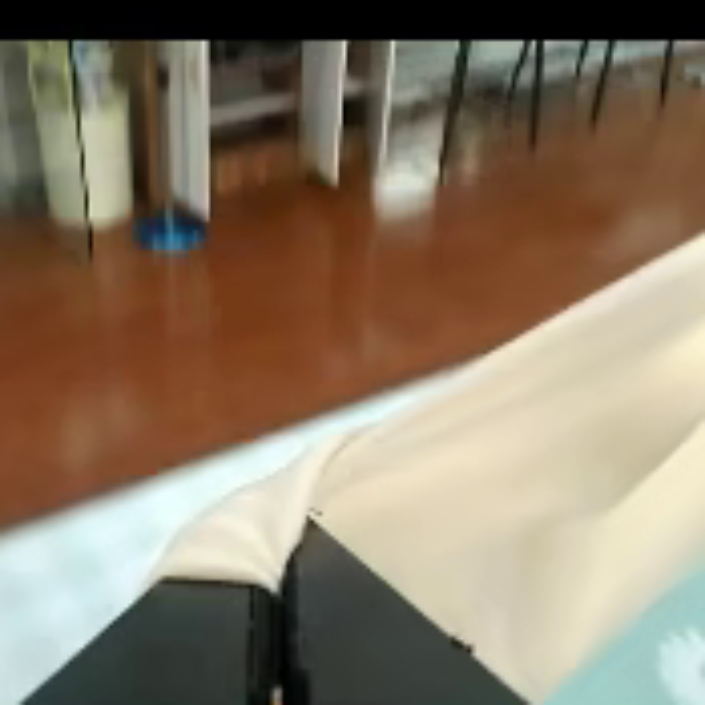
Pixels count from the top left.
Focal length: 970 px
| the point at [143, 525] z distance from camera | 96.2 centimetres |
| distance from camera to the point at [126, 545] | 93.7 centimetres |
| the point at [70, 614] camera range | 86.2 centimetres |
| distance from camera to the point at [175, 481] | 102.2 centimetres |
